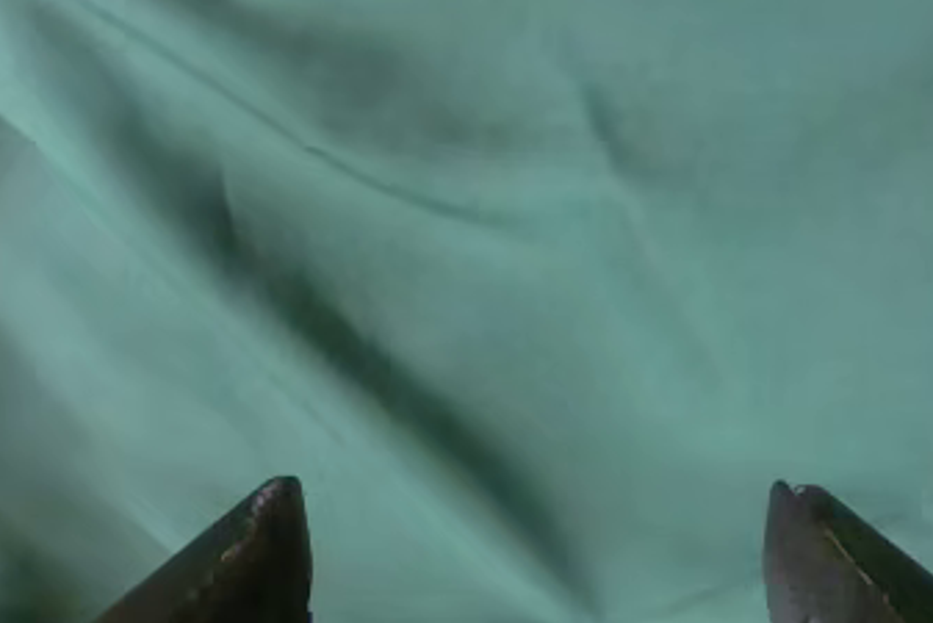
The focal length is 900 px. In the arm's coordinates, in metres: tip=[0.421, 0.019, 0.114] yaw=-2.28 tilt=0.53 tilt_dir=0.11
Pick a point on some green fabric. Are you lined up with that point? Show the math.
Green fabric: pixel (557, 114)
Spot straight below the gripper: (772, 309)
Error right in the image ≈ -0.055 m
Error up in the image ≈ 0.045 m
Image right, in the arm's axes = (cos(yaw), sin(yaw)) = (cos(-2.28), sin(-2.28)) = (-0.651, -0.759)
Image up, in the arm's axes = (-sin(yaw), cos(yaw)) = (0.759, -0.651)
Move = error right × image right + error up × image up = -0.055 × (-0.651, -0.759) + 0.045 × (0.759, -0.651) = (0.070, 0.012) m
Goal = tip + move = (0.421, 0.019) + (0.070, 0.012) = (0.491, 0.031) m
Length of the move = √(0.070² + 0.012²) = 0.071 m
Lined up (within 0.02 m)? 0.071 ≥ 0.02, so no
